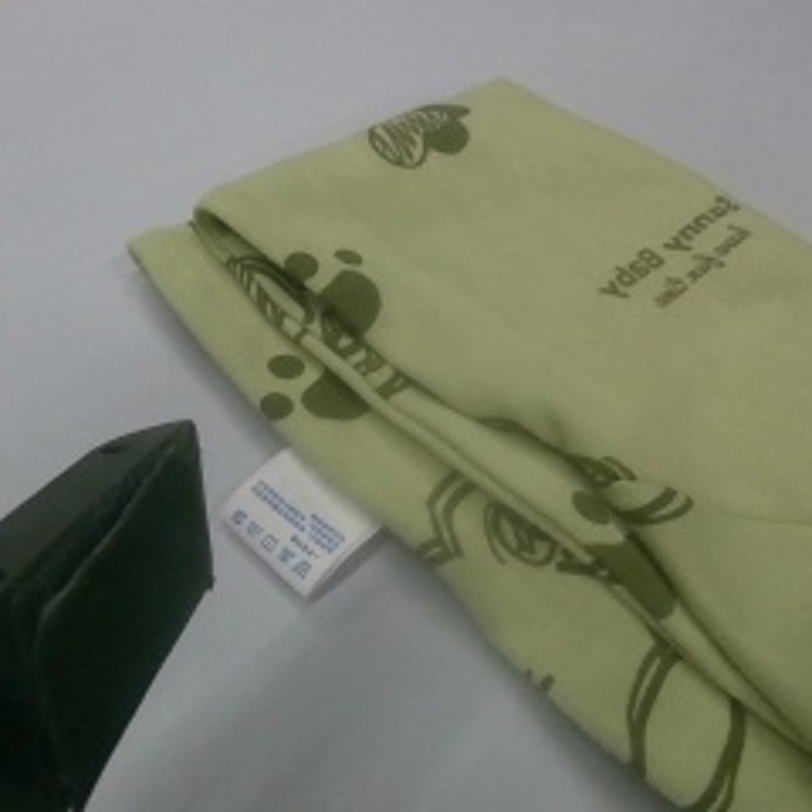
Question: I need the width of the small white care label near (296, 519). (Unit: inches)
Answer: 0.7 in

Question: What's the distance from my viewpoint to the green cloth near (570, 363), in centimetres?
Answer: 15.2 cm

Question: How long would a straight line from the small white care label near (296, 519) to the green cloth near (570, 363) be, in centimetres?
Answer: 6.3 cm

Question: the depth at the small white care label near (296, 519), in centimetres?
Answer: 14.1 cm

